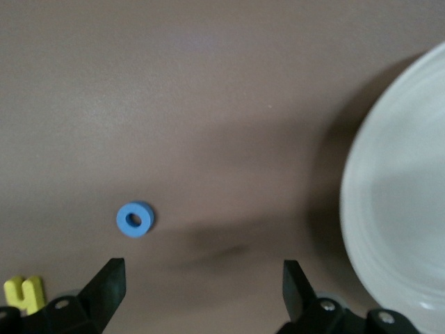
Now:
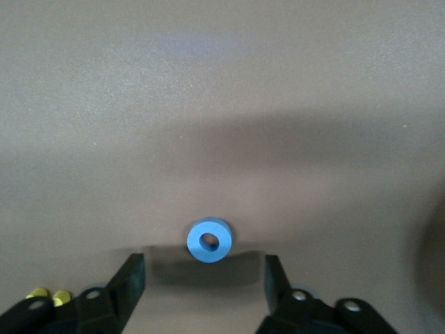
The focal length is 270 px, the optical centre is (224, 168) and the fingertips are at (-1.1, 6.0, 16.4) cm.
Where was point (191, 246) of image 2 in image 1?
[119, 223]
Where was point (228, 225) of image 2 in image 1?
[150, 207]
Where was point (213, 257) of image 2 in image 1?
[137, 232]
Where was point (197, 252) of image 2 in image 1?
[123, 227]
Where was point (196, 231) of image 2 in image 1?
[123, 211]
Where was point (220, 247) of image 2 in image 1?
[142, 224]
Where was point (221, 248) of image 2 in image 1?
[143, 225]
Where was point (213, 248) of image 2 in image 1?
[136, 225]
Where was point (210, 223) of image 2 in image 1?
[134, 204]
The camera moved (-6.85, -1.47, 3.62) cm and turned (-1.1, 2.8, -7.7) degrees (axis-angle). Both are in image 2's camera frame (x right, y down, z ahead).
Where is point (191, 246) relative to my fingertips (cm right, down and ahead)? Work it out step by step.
Match in image 1: (119, 223)
Lens distortion: small
With the camera's turn undone = (119, 223) rotated by (1.1, -2.8, 7.7) degrees = (98, 203)
Shift in x = 98 − 191 = -93 px
Pixels from centre = 98 − 224 = -126 px
Depth = (focal length × move right − pixels from centre × move ahead) ÷ shift = (270 × (-6.85) − (-126) × 3.62) ÷ (-93) = (-1849.5 − (-456.12)) ÷ (-93) = -1393.38 ÷ (-93) = 15.0 cm
Right of the camera = (x − centre x) × depth ÷ focal length = (191 − 224) × 15.0 ÷ 270 = -1.8 cm
Down from the camera = (y − centre y) × depth ÷ focal length = (246 − 168) × 15.0 ÷ 270 = 4.3 cm
From the fingertips = (right, down, depth) − fingertips = (-1.8, 4.3, 15.0) − (-1.1, 6.0, 16.4) = (-0.7, -1.7, -1.4) cm
Between the fingers? maybe
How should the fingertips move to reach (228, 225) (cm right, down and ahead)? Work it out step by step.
Match in image 1: (150, 207)
Lens distortion: small
With the camera's turn undone = (150, 207) rotated by (1.1, -2.8, 7.7) degrees = (132, 191)
Shift in x = 132 − 228 = -96 px
Pixels from centre = 132 − 224 = -92 px
Depth = (focal length × move right − pixels from centre × move ahead) ÷ shift = (270 × (-6.85) − (-92) × 3.62) ÷ (-96) = (-1849.5 − (-333.04)) ÷ (-96) = -1516.46 ÷ (-96) = 15.8 cm
Right of the camera = (x − centre x) × depth ÷ focal length = (228 − 224) × 15.8 ÷ 270 = 0.2 cm
Down from the camera = (y − centre y) × depth ÷ focal length = (225 − 168) × 15.8 ÷ 270 = 3.3 cm
From the fingertips = (right, down, depth) − fingertips = (0.2, 3.3, 15.8) − (-1.1, 6.0, 16.4) = (1.3, -2.7, -0.6) cm
Between the fingers? no
